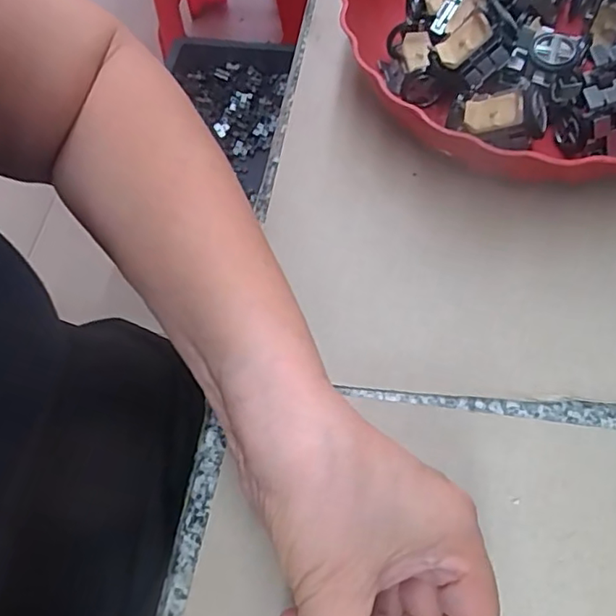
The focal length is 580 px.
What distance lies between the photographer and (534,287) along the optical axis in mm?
298

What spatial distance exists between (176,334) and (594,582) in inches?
7.98

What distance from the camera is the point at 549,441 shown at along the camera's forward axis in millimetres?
261

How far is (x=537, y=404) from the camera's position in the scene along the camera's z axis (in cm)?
26.9

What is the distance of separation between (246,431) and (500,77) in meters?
0.26

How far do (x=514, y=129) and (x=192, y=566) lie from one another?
0.27m

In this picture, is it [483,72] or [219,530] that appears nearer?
[219,530]

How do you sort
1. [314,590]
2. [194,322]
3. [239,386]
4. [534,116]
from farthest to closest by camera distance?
[534,116]
[194,322]
[239,386]
[314,590]

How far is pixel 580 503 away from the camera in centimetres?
24.7

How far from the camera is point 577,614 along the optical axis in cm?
22.7

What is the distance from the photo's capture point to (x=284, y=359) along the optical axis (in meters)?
0.21

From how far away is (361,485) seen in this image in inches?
7.47

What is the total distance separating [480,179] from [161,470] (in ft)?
0.83

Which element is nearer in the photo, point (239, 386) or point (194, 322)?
point (239, 386)

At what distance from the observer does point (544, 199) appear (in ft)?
1.03

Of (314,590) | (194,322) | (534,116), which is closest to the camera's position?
(314,590)

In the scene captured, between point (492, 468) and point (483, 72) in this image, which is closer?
point (492, 468)

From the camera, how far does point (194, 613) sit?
0.24m

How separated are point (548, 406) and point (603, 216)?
0.12 meters

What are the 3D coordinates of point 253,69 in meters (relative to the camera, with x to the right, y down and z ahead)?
(-0.115, -0.521, 1.268)

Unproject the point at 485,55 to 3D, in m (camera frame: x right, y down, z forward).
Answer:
(0.104, -0.148, 0.327)

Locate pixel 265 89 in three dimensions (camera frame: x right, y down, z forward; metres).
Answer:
(-0.090, -0.477, 1.263)

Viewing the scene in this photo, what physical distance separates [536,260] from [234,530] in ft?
0.66
